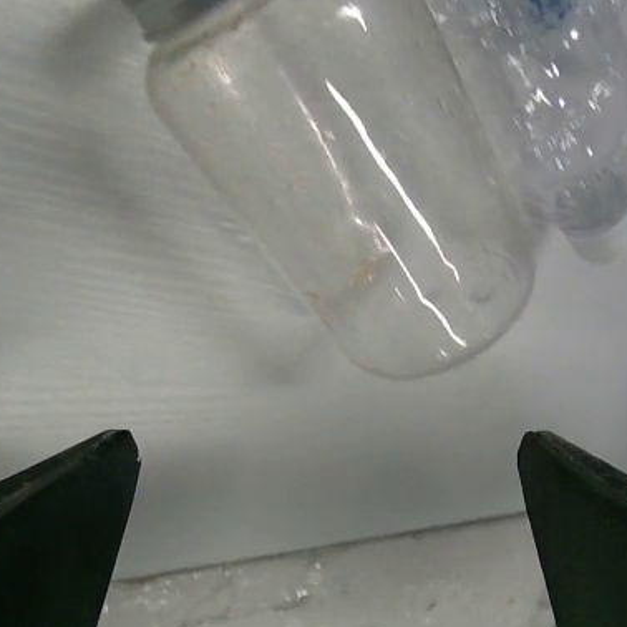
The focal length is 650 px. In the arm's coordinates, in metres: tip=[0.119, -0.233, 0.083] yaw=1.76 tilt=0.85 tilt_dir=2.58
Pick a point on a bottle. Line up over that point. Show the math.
Bottle: pixel (533, 34)
Spot straight below the gripper: (181, 357)
Gap right in the picture ≈ 0.156 m
Gap up in the picture ≈ 0.110 m
Picture right, in the arm's axes = (cos(yaw), sin(yaw)) = (cos(1.76), sin(1.76)) = (-0.188, 0.982)
Picture up, in the arm's axes = (-sin(yaw), cos(yaw)) = (-0.982, -0.188)
Move = gap right × picture right + gap up × picture up = 0.156 × (-0.188, 0.982) + 0.110 × (-0.982, -0.188) = (-0.137, 0.133) m
Goal = tip + move = (0.119, -0.233) + (-0.137, 0.133) = (-0.018, -0.100) m
Length of the move = √((-0.137)² + 0.133²) = 0.191 m
Lined up already (within 0.02 m)? 0.191 ≥ 0.02, so no
